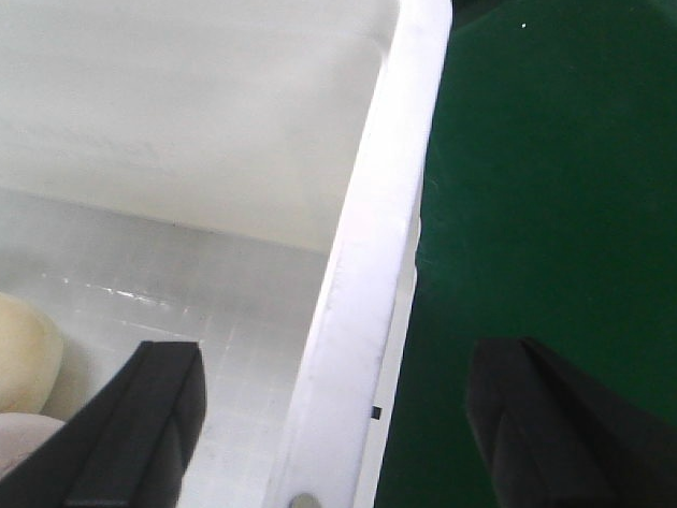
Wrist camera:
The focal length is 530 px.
how far away is point [59, 212] from the camera in this shot 38.2 centimeters.
Compute the depth of point [358, 231] in camera coordinates. 13.4 centimeters.
Which is closest to the camera between point [638, 156] and point [667, 372]? Point [667, 372].
